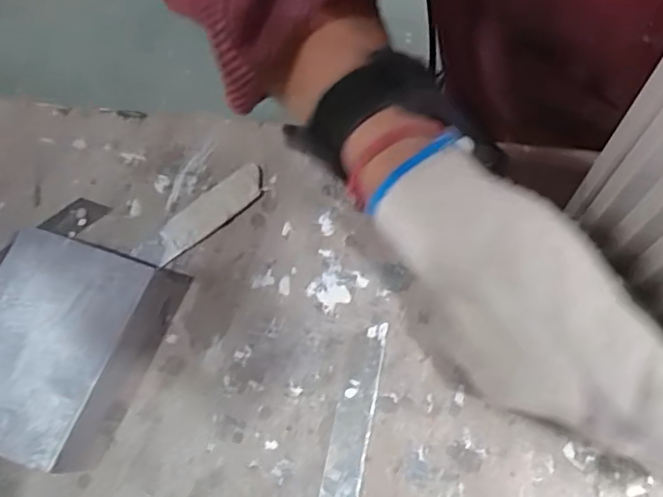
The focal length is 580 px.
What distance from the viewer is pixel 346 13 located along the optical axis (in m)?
0.240

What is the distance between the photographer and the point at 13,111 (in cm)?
38.7

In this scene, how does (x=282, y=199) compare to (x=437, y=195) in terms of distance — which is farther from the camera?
(x=282, y=199)

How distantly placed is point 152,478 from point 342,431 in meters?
0.091

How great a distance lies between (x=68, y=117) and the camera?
0.363 metres

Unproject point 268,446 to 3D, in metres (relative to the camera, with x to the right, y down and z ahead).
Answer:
(-0.029, 0.094, 0.282)

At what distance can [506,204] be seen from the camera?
0.647 ft

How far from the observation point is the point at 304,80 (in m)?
0.250

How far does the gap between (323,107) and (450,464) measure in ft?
0.560

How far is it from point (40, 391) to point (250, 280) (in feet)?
0.342

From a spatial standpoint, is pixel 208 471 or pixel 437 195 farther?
pixel 208 471

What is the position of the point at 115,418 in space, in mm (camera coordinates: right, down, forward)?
(-103, 82, 296)

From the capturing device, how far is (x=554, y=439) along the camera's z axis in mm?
264

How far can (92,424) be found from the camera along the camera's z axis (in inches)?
11.54

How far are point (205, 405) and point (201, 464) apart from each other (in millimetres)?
27

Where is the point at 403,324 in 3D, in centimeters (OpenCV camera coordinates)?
(3.6, 3.8, 29.3)

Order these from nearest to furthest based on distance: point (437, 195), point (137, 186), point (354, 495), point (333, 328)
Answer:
point (437, 195)
point (354, 495)
point (333, 328)
point (137, 186)

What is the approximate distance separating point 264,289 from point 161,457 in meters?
0.093

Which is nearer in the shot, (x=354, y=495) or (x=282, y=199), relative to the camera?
(x=354, y=495)

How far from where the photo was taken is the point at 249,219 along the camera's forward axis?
1.061 ft

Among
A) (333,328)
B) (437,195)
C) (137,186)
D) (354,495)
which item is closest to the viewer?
(437,195)

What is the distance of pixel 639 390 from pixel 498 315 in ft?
0.166

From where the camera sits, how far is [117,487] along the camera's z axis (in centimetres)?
28.4
